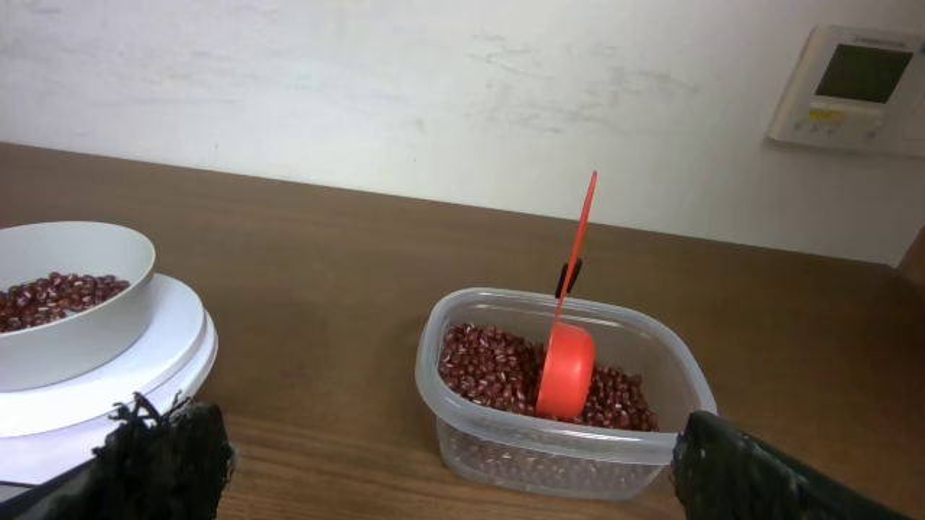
the white bowl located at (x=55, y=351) offset left or right of the gripper	left by 20.1 cm
the white bowl forward offset from fingertips along the approach axis	11.8 cm
